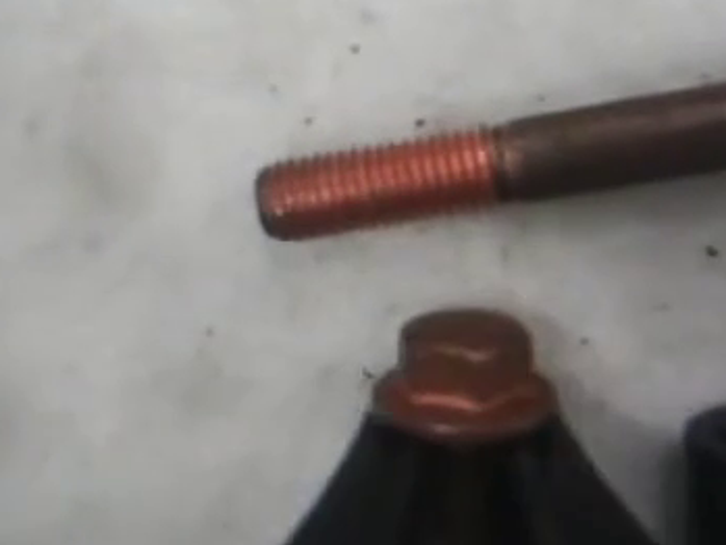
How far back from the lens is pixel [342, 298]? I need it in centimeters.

12.1 cm

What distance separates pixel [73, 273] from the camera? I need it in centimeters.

12.3 cm

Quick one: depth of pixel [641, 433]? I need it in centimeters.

12.1 cm

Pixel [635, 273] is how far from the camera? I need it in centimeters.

11.7 cm

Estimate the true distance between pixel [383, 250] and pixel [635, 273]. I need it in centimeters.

3.0 cm

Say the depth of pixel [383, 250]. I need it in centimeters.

11.9 cm

